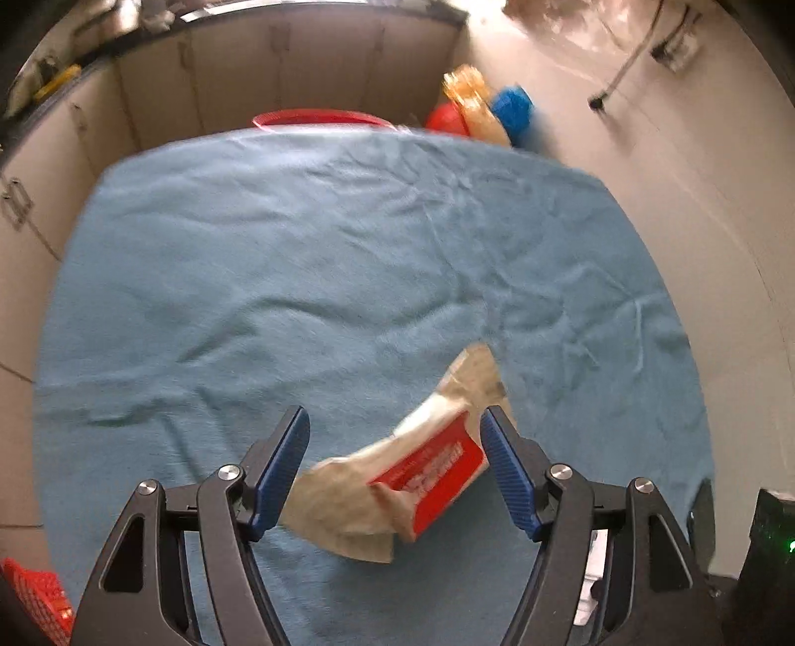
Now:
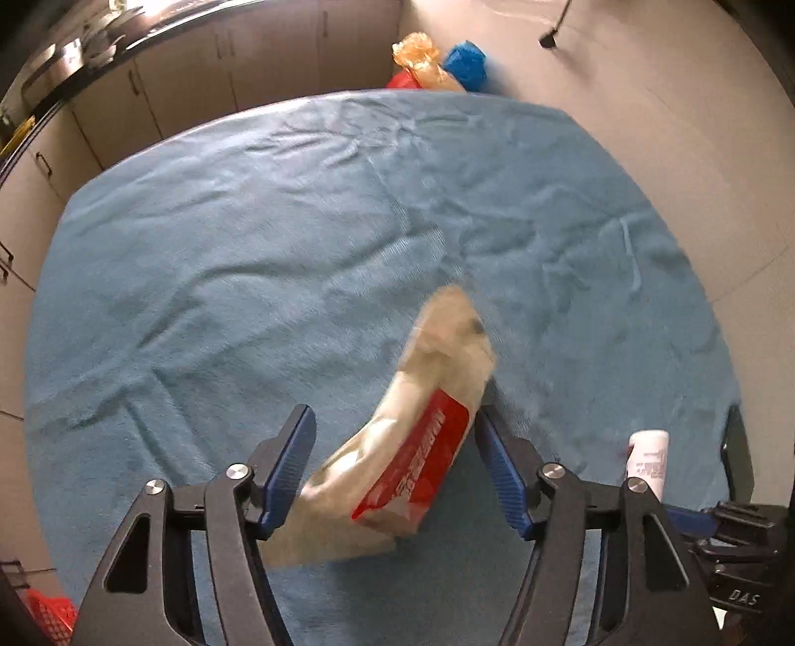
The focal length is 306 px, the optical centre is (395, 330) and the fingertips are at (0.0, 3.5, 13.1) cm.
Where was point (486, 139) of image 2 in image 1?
[531, 206]
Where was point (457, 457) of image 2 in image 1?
[467, 489]
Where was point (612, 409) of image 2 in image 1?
[604, 473]
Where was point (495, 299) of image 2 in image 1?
[522, 373]
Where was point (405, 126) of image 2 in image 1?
[461, 183]
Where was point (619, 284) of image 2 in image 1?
[625, 366]
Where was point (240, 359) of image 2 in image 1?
[293, 397]
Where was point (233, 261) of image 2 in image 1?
[290, 295]
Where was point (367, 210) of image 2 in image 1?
[422, 268]
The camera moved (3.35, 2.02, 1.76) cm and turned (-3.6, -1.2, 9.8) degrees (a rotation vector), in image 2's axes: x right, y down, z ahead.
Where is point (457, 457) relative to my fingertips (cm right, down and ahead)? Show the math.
In image 1: (467, 489)
Lens distortion: too large to triangulate
Depth by eye ≈ 14.0 cm
Right of the camera ≈ 3.1 cm
Down from the camera ≈ 6.3 cm
From the fingertips = (right, down, depth) - fingertips = (3.1, 6.3, 14.0) - (0.0, 3.5, 13.1) = (3.1, 2.8, 0.9) cm
Between the fingers? no
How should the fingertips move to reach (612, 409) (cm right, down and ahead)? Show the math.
In image 1: (604, 473)
Lens distortion: too large to triangulate
Depth by eye ≈ 16.0 cm
Right of the camera ≈ 14.4 cm
Down from the camera ≈ 5.2 cm
From the fingertips = (right, down, depth) - fingertips = (14.4, 5.2, 16.0) - (0.0, 3.5, 13.1) = (14.4, 1.7, 2.9) cm
Between the fingers? no
